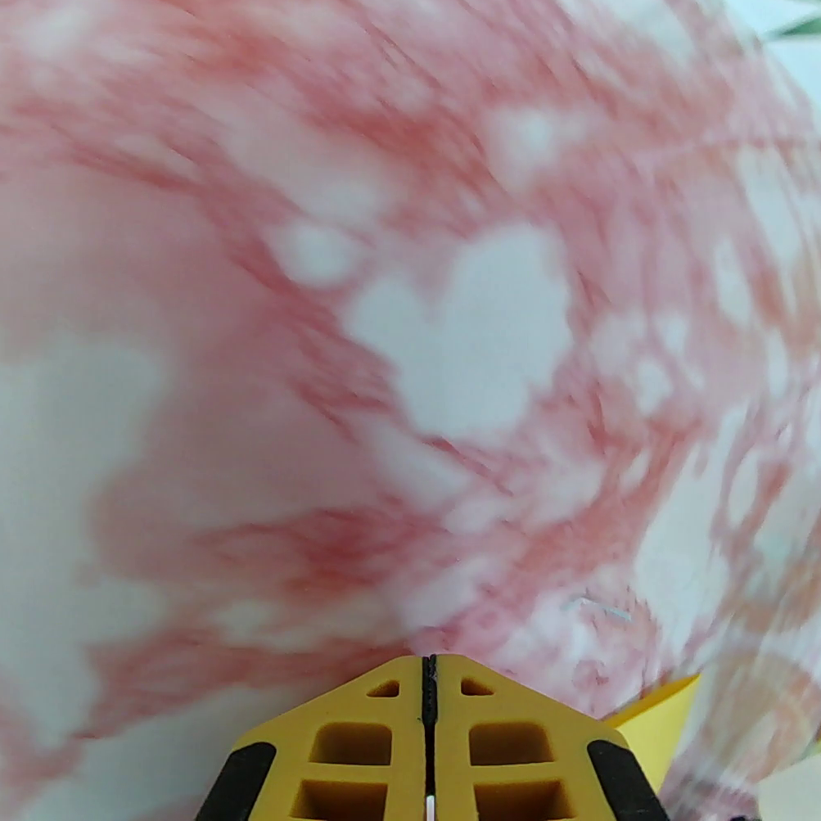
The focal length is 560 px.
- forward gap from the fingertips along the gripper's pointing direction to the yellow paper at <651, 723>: 17 mm
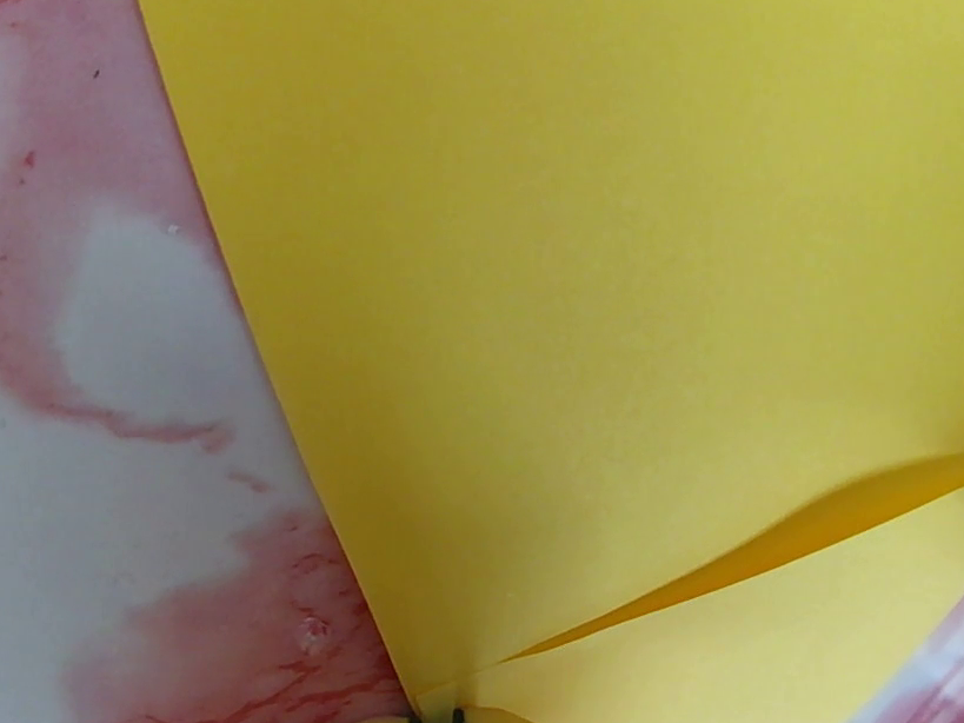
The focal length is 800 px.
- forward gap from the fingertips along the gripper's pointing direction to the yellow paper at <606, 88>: 11 mm
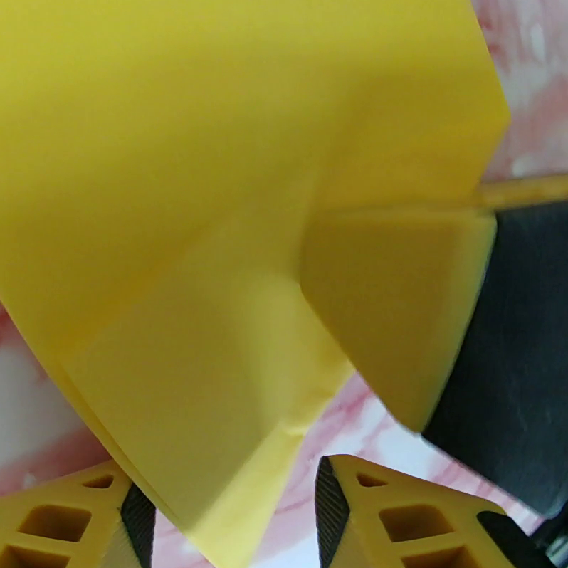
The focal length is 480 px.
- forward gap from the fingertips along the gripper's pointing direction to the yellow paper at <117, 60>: 16 mm
